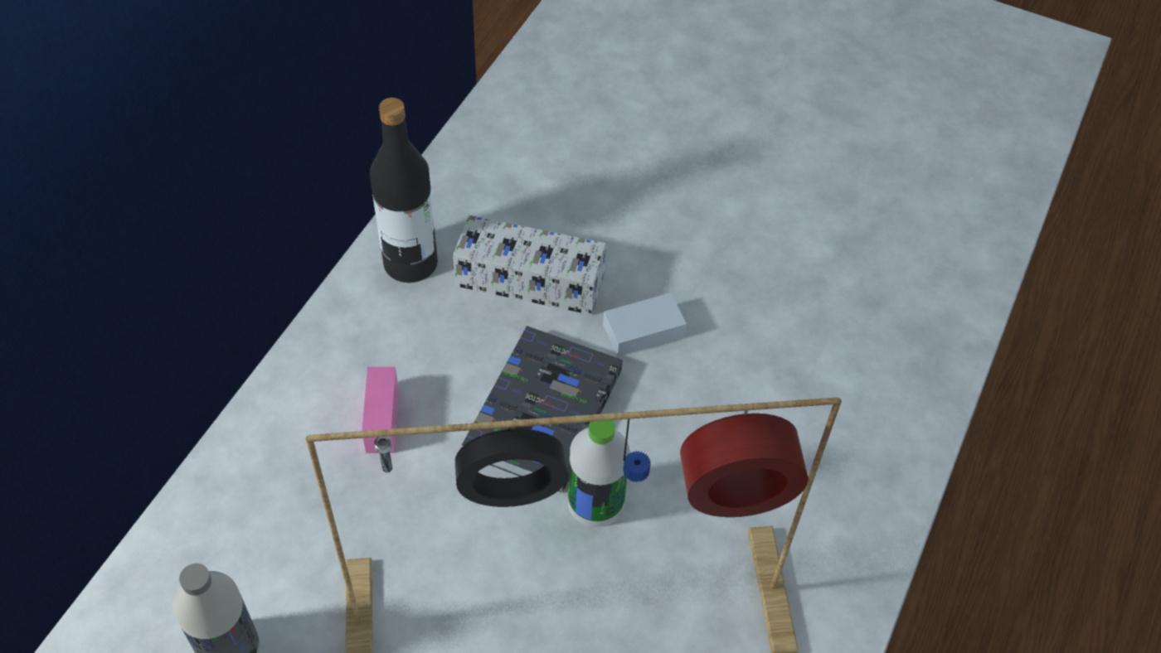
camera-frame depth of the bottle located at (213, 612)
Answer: 4.5 feet
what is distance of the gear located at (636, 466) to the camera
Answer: 4.1 feet
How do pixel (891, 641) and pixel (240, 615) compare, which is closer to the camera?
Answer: Pixel (240, 615)
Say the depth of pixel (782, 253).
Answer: 6.1 feet
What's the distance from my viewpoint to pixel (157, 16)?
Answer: 6.0 feet
